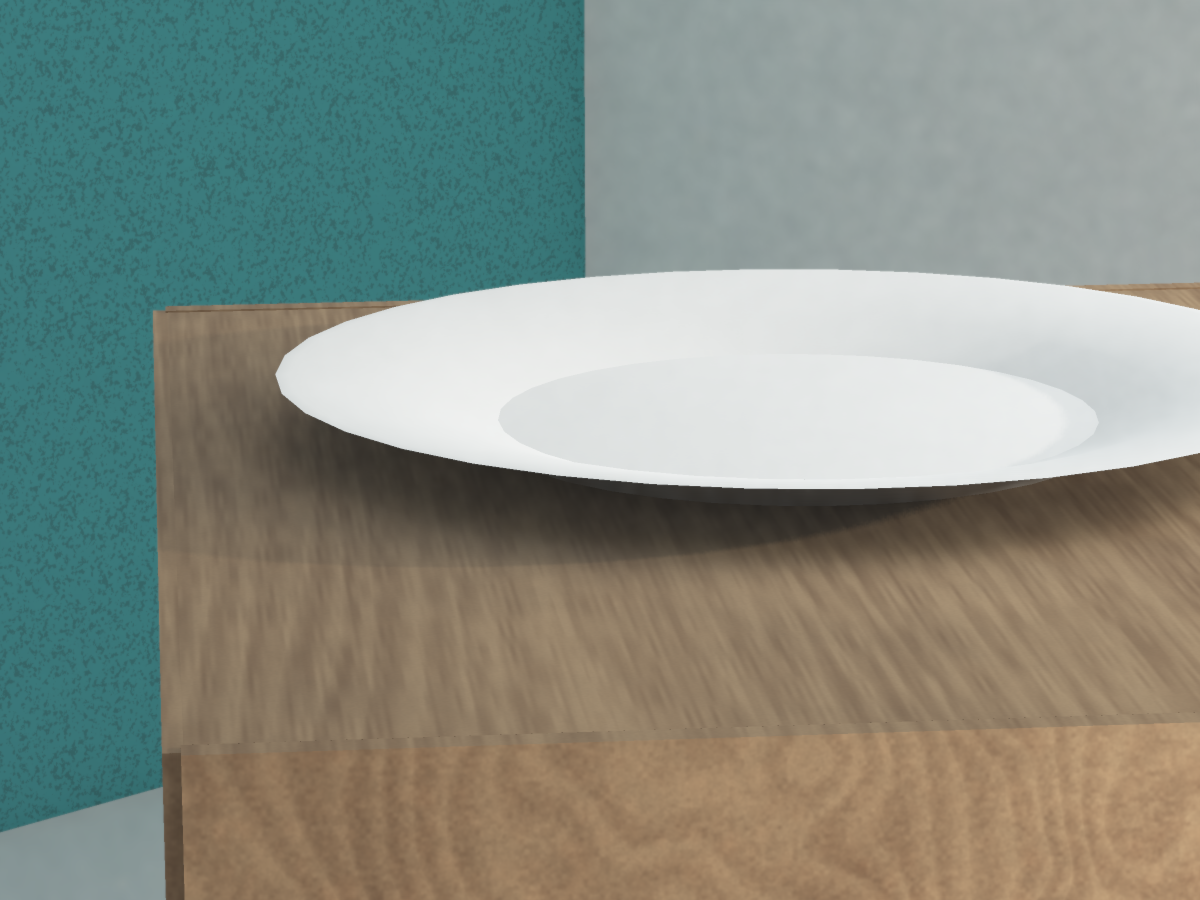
<question>Tell me if the plate at (769, 383) is beyond 50 centimeters from the camera. Return a boolean.</question>
<answer>True</answer>
<question>Could you work out the distance between point (581, 809) and the plate at (769, 383)? Roughly is fine. Use a full sentence.</question>
<answer>Going straight from point (581, 809) to the plate at (769, 383) covers 30 centimeters.</answer>
<question>What depth would a depth sensor at the camera report for point (964, 577)? Roughly is fine. Use a full sentence.</question>
<answer>The distance from the camera to point (964, 577) comes out to 95 centimeters.</answer>
<question>Does point (251, 609) lie beyond 120 centimeters of the camera? Return a boolean.</question>
<answer>False</answer>
<question>I want to know how far point (762, 412) is from the camera. Roughly is fine. Use a full sentence.</question>
<answer>Measured from the camera, point (762, 412) is 109 centimeters away.</answer>
